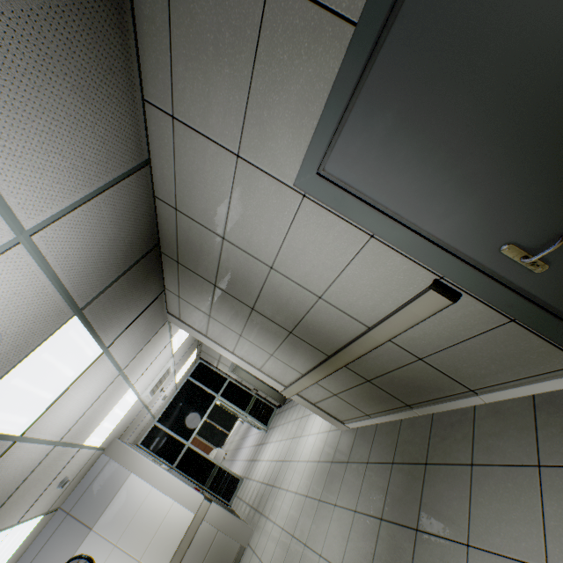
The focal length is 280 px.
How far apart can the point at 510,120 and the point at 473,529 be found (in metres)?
2.43

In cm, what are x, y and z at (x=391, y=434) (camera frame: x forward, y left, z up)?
(324, -127, -176)

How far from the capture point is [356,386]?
3.24 m

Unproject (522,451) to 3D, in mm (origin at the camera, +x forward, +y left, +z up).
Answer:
(1864, -1599, -1127)

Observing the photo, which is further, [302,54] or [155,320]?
[155,320]

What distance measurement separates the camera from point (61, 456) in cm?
375

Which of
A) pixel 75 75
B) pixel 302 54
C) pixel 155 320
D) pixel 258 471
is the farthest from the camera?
pixel 258 471

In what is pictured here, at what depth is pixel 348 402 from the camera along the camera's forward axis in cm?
365

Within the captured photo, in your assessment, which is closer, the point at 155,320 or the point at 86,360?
the point at 86,360

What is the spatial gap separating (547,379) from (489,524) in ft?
3.31

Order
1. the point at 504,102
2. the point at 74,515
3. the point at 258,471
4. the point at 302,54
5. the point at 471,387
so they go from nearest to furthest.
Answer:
the point at 504,102 < the point at 302,54 < the point at 471,387 < the point at 74,515 < the point at 258,471

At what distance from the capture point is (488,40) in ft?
3.15

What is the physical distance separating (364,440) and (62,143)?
422cm

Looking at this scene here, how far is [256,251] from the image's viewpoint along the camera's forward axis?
2.35 metres

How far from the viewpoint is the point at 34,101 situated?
1260mm

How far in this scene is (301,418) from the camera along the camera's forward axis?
6.78 metres

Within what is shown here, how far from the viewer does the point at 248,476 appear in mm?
8312

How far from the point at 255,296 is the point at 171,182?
128cm

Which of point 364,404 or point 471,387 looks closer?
point 471,387

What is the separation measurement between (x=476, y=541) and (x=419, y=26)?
9.26 ft

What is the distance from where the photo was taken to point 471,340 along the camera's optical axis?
6.43ft

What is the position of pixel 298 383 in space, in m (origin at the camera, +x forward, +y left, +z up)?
(3.83, -0.23, -1.38)

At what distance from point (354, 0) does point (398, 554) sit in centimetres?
355
